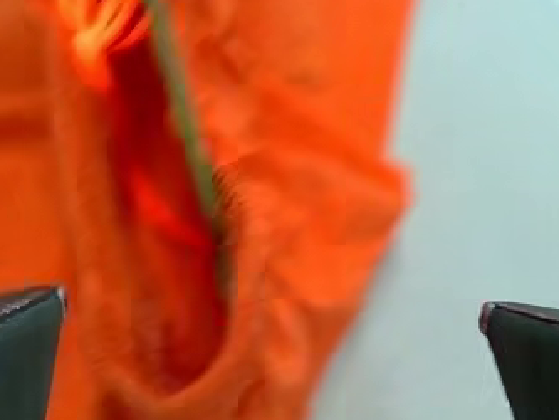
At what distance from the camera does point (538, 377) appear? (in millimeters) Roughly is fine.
89 mm

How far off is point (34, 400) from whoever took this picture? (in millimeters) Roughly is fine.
84 mm

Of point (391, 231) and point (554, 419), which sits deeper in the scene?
Point (391, 231)

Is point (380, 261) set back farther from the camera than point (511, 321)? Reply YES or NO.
YES

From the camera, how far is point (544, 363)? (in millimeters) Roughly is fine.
87 mm

